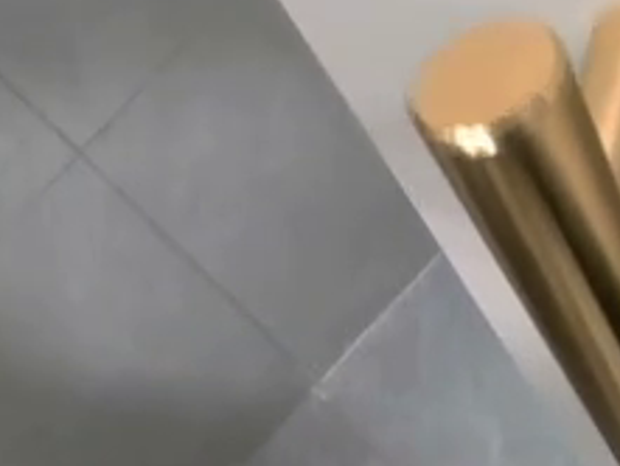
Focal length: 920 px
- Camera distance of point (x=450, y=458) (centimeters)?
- 81.6 centimeters.
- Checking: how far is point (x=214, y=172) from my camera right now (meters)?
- 0.729 meters.
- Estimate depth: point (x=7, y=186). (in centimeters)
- 64.6 centimeters.
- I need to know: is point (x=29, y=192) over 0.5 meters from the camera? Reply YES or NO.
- YES.
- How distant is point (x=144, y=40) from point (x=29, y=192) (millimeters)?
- 137 millimeters.
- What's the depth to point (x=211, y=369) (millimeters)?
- 839 millimeters.
